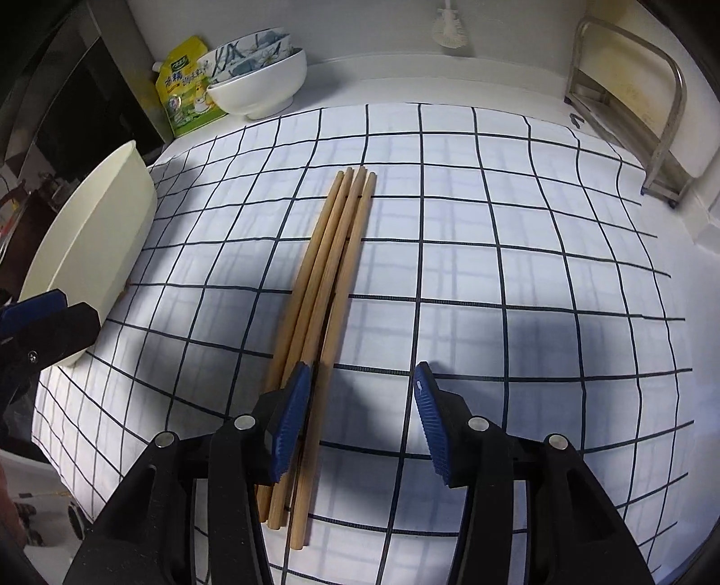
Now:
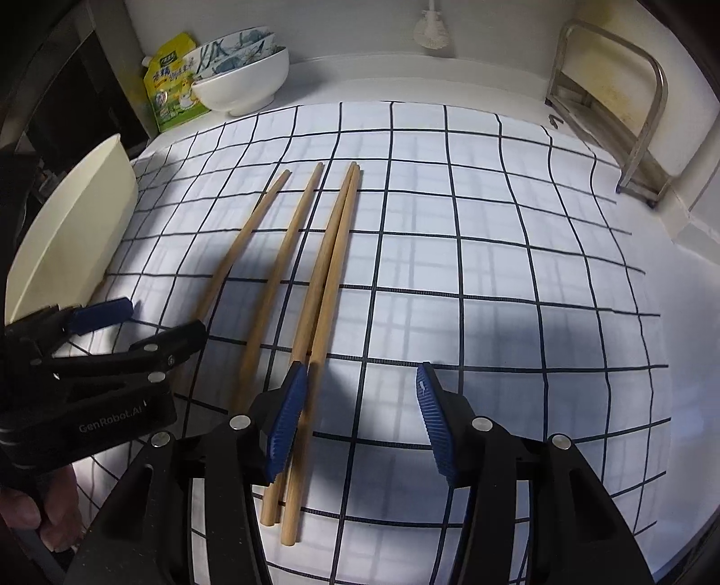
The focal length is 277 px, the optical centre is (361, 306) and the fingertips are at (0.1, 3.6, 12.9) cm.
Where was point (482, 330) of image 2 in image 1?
[523, 341]
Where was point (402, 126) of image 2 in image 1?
[432, 129]
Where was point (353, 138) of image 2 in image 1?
[382, 142]
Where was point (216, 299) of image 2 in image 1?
[250, 311]
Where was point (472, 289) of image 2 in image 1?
[514, 299]
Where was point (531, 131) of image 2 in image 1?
[558, 133]
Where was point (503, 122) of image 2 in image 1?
[532, 125]
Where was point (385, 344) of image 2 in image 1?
[427, 356]
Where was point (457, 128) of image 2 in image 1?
[486, 131]
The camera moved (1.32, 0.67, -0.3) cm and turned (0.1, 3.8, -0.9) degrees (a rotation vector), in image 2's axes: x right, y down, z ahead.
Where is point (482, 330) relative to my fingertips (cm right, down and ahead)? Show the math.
In image 1: (523, 341)
Lens distortion: too large to triangulate
Depth by eye ≈ 13.2 cm
Right of the camera ≈ 6.2 cm
Down from the camera ≈ 1.2 cm
Offset = (right, down, depth) − fingertips = (6.2, 1.2, 13.2) − (0.1, 3.6, 12.9) = (6.1, -2.4, 0.3) cm
Is that point where the fingertips would close? no
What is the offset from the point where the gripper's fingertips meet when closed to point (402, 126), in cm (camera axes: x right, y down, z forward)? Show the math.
In image 1: (432, 129)
Lens distortion: too large to triangulate
Depth by eye ≈ 20.0 cm
Right of the camera ≈ 3.5 cm
Down from the camera ≈ -15.5 cm
Offset = (right, down, depth) − fingertips = (3.5, -15.5, 20.0) − (0.1, 3.6, 12.9) = (3.4, -19.1, 7.1) cm
Is that point where the fingertips would close? no
